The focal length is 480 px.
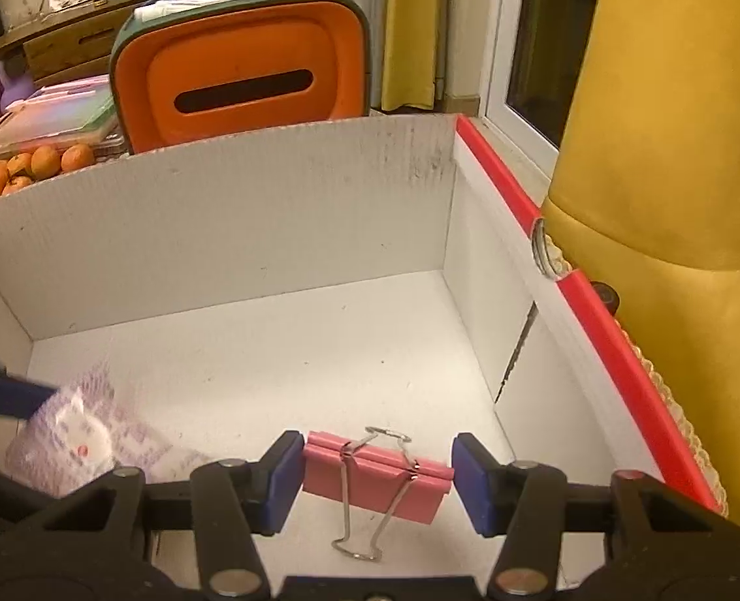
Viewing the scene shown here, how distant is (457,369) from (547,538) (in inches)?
7.58

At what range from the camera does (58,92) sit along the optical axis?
0.444m

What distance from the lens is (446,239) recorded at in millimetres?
284

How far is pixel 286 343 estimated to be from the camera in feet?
0.876

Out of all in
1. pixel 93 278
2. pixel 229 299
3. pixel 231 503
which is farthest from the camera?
pixel 229 299

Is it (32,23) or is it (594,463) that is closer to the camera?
(594,463)

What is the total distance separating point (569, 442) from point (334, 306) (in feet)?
0.533

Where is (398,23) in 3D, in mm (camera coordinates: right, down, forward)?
(77, -807, 1249)

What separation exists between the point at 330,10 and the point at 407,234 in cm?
17.2

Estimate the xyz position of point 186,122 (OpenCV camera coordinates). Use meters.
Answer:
(-0.133, -0.130, 0.319)

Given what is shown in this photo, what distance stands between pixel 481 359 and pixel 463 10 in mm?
1369

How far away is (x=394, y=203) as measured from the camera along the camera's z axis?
259mm

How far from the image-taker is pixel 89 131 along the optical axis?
40.2cm

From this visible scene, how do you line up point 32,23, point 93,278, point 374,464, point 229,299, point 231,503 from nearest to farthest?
point 231,503 < point 374,464 < point 93,278 < point 229,299 < point 32,23

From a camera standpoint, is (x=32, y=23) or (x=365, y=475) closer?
(x=365, y=475)

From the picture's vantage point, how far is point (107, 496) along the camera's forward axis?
3.02 inches

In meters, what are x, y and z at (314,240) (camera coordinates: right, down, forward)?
(-0.030, -0.033, 0.266)

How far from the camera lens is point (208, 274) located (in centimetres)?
26.6

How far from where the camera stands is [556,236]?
360 millimetres

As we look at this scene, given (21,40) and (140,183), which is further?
(21,40)

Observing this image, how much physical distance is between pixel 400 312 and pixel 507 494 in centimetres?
19.2

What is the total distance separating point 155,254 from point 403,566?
200mm

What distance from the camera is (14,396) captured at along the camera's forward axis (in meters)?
0.153
